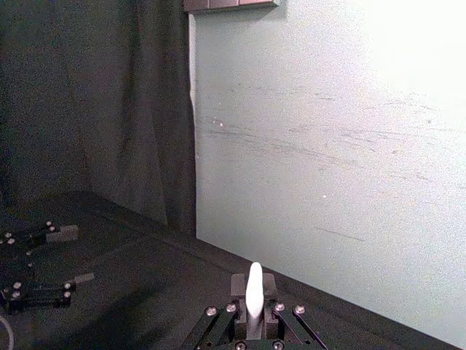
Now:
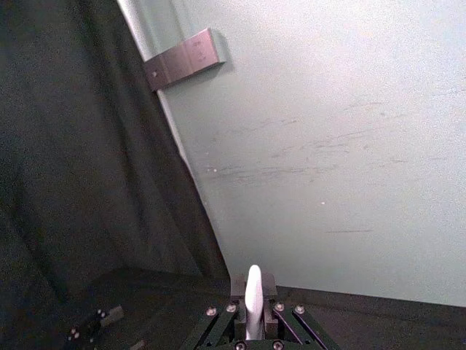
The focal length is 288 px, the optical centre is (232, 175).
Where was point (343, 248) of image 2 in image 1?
[325, 248]
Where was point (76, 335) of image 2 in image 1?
[11, 241]
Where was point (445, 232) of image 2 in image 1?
[439, 267]
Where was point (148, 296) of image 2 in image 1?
[108, 229]
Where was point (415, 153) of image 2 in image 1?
[445, 175]
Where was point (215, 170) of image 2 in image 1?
[221, 124]
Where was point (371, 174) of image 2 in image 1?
[388, 182]
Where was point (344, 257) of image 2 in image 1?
[323, 257]
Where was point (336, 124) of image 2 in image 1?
[374, 116]
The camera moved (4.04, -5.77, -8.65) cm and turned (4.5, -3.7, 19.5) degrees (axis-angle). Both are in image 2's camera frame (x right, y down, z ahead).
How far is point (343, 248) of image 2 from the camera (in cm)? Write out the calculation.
Match in image 1: (325, 248)
Lens distortion: small
Without the rotation = (325, 248) rotated by (-4.5, 3.7, -19.5) degrees = (372, 234)
Shift in x = 372 - 343 = 29 px
Pixels from centre = 372 - 232 = 140 px
Depth = (focal length * move right - pixels from centre * move ahead) / shift = (288 * 4.04 - 140 * (-8.65)) / 29 = (1163.52 - (-1211)) / 29 = 2374.52 / 29 = 81.9 cm
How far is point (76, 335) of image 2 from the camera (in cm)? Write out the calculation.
Match in image 1: (11, 241)
Lens distortion: small
Without the rotation = (11, 241) rotated by (-4.5, 3.7, -19.5) degrees = (70, 328)
Shift in y = 328 - 335 = -7 px, too small to triangulate
Depth ≈ 40.6 cm
